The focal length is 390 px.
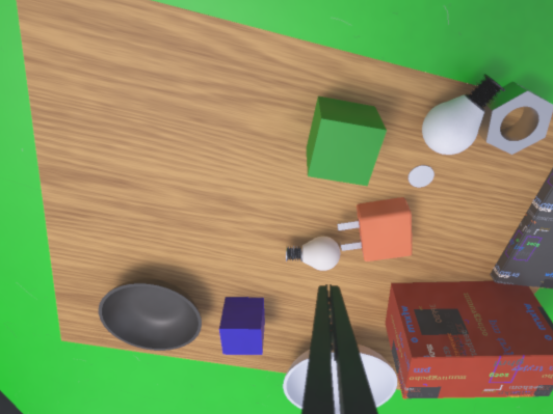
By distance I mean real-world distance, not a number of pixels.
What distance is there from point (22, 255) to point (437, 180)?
36.1cm

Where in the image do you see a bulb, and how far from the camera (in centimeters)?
[458, 118], 23.7 centimeters

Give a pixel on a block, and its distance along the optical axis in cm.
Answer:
(344, 141), 23.8 cm

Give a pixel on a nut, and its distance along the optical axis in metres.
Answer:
(524,127), 0.259 metres

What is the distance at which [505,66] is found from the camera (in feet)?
0.810

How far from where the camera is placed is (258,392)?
18.72 inches

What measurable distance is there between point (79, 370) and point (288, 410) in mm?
252

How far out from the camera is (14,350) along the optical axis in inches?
17.31

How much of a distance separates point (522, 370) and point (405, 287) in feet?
0.351

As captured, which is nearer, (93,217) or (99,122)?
(99,122)

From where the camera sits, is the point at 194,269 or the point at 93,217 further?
the point at 194,269

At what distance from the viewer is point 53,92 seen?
0.270 meters

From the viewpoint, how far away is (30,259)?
1.184 ft

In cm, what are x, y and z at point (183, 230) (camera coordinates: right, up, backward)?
(-7.8, -2.0, -33.5)

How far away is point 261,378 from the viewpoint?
0.458m

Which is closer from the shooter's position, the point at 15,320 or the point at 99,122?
the point at 99,122

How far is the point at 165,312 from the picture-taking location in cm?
39.0

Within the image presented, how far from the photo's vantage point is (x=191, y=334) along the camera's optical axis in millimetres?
381

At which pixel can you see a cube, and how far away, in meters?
(242, 326), 0.351 meters

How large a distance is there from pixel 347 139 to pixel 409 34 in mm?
77

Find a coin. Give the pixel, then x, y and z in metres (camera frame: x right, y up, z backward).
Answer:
(421, 175), at (0.111, 0.024, -0.293)

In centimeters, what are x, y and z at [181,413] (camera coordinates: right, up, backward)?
(-12.0, -26.3, -50.7)

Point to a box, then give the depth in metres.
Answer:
[473, 340], 0.305 metres
